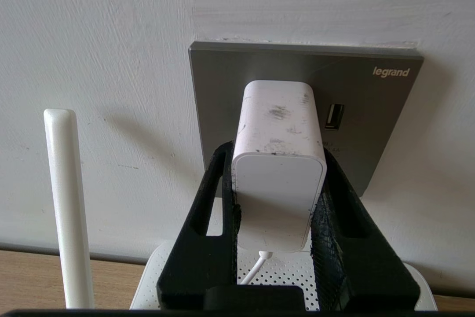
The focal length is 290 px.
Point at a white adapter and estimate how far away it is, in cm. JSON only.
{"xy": [279, 165], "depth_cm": 9.5}
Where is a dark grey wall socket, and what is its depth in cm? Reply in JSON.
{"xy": [359, 78], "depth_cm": 12.2}
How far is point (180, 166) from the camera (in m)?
0.187
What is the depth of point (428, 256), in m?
0.238
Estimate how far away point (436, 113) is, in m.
0.149
